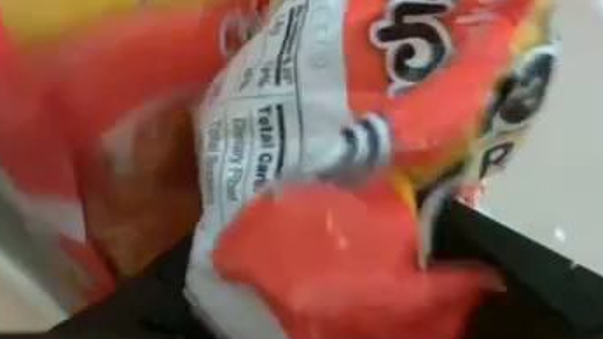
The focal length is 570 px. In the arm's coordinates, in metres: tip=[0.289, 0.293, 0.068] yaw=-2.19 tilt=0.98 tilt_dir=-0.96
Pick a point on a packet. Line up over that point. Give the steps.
Packet: at (343, 119)
Where the gripper would land: (340, 222)
Error right in the image ≈ -0.024 m
Error up in the image ≈ -0.005 m (as if seen from straight overhead; perspective puts the point's pixel above the landing spot)
Image right, in the arm's axes = (cos(yaw), sin(yaw)) = (cos(-2.19), sin(-2.19)) = (-0.580, -0.814)
Image up, in the arm's axes = (-sin(yaw), cos(yaw)) = (0.814, -0.580)
Move = error right × image right + error up × image up = -0.024 × (-0.580, -0.814) + (-0.005) × (0.814, -0.580) = (0.010, 0.022) m
New position = tip + move = (0.289, 0.293) + (0.010, 0.022) = (0.299, 0.315) m
Distance to move = √(0.010² + 0.022²) = 0.024 m
Lined up before the move (within 0.02 m)? 0.024 ≥ 0.02, so no
